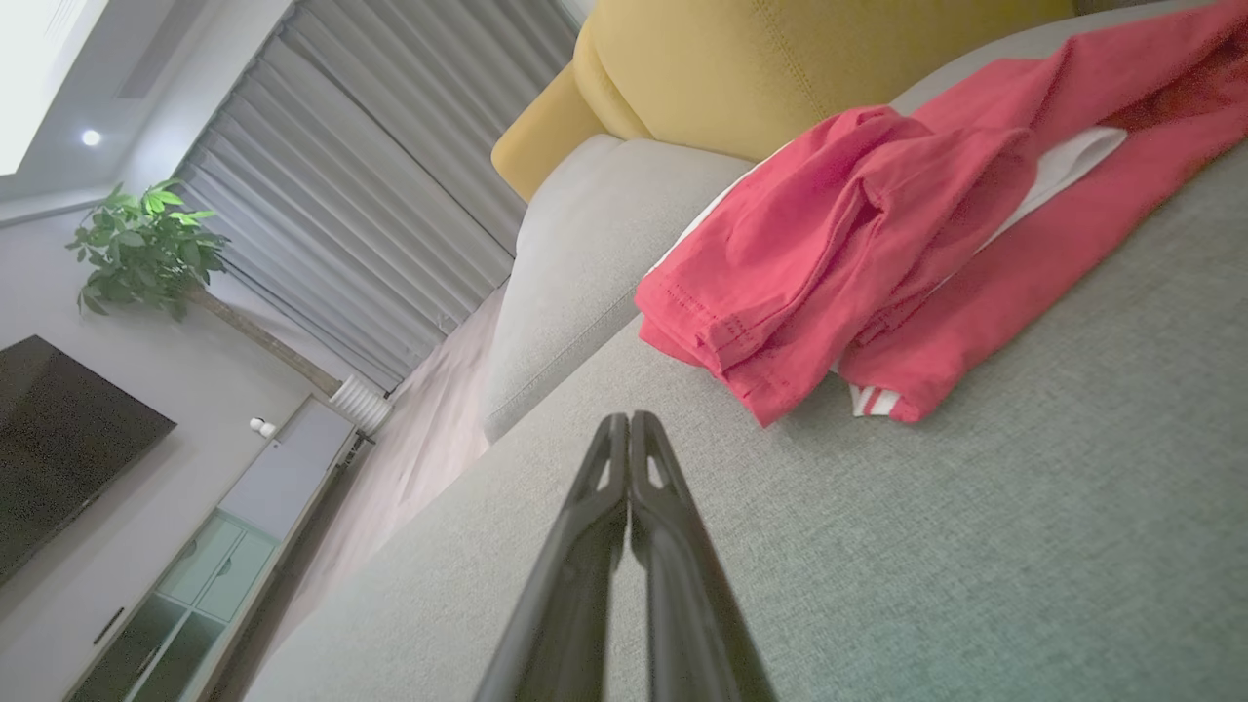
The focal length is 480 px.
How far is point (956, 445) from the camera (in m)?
0.164
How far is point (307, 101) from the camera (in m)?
3.157
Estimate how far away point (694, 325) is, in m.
0.222
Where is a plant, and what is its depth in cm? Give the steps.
Position in the image: (147, 248)
Edge pixels: (96, 312), (186, 207)
Apparent span = sqrt((186 - 96)^2 + (312 - 207)^2) = 138 px
True span: about 81.3 cm
Depth = focal length * true span / apparent span = 480 * 81.3 / 138 = 282.8 cm
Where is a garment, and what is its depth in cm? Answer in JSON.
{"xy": [877, 245], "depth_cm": 17.2}
